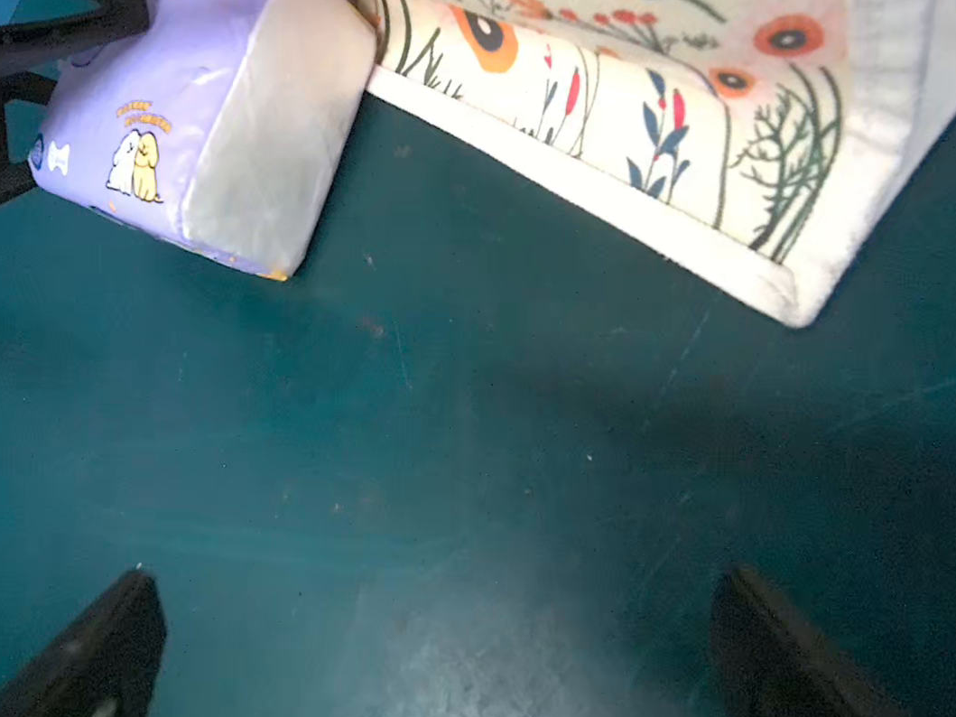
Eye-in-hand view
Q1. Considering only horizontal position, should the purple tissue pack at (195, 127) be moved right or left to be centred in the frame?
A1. right

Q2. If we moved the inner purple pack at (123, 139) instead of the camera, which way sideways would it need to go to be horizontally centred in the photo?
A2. right

